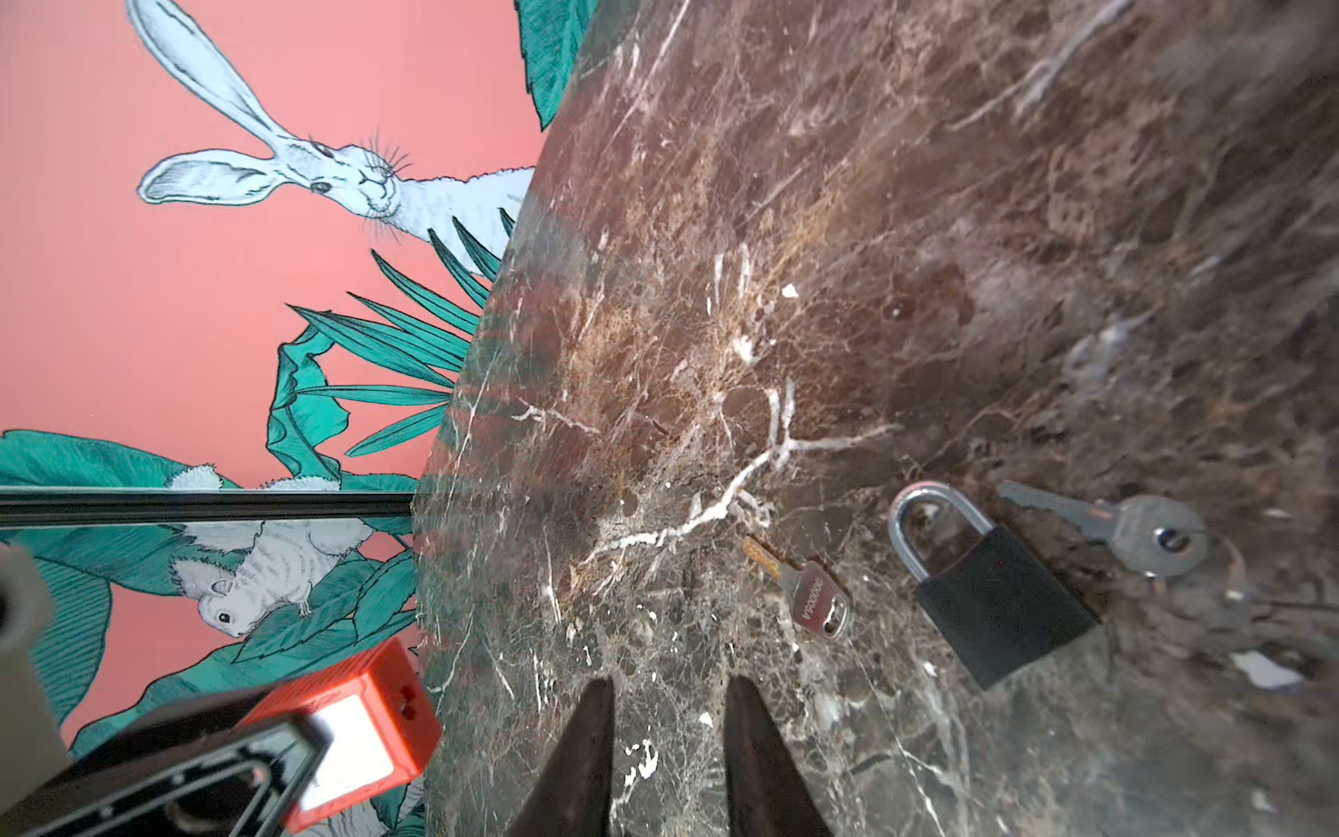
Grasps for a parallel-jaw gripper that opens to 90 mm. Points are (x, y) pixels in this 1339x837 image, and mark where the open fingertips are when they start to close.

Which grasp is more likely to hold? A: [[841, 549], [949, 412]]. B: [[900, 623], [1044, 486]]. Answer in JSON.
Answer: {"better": "B", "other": "slips"}

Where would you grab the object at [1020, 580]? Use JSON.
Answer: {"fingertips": [[902, 618], [1056, 499]]}

